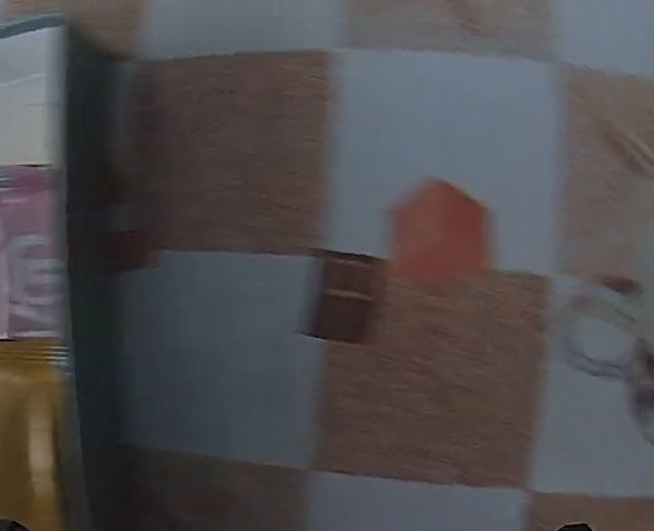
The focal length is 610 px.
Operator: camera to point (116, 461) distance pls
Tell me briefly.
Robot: Close to 17.5 centimetres.
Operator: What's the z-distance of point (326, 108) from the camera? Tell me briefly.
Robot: Around 17.9 centimetres.
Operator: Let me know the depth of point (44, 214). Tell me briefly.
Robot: Maybe 17.3 centimetres.
